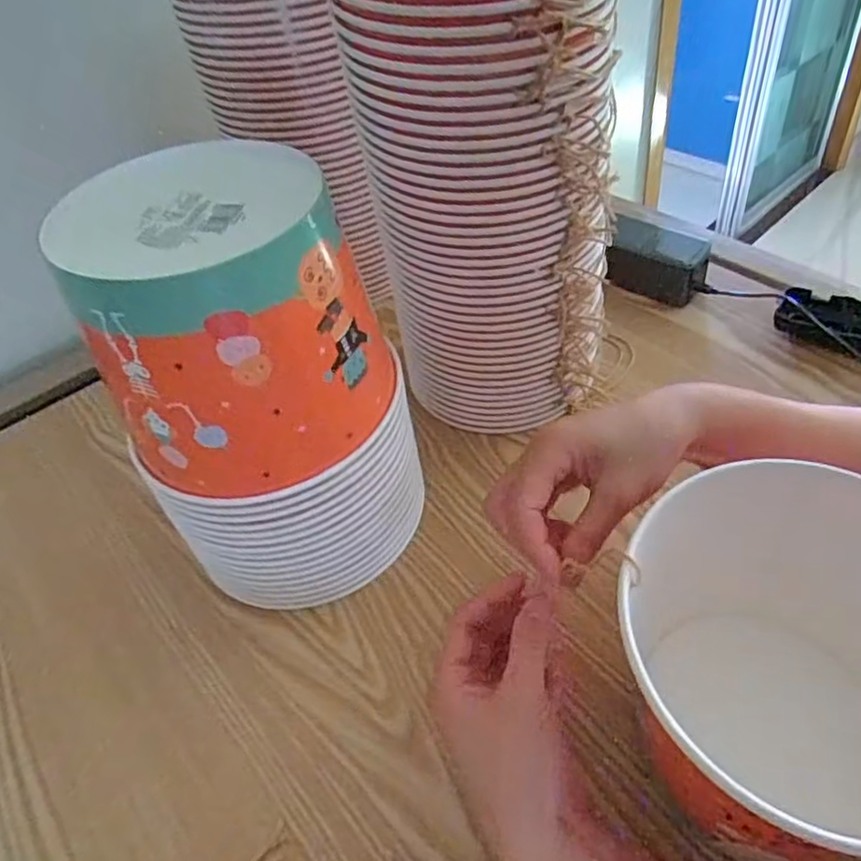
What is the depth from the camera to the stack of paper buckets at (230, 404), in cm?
39.0
